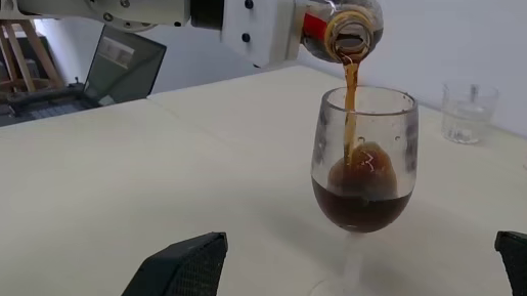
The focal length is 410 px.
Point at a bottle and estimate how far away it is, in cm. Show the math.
Location: (343, 19)
Opposite edges: (304, 23), (381, 21)
Size in pixels = sqrt((381 - 304)^2 + (23 - 21)^2) = 77 px
Actual size ≈ 5.0 cm
Distance from the camera = focal length * actual size / size in pixels = 410 * 5.0 / 77 = 26.6 cm
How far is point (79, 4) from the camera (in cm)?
26.1
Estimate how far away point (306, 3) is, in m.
0.249
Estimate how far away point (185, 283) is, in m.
0.076
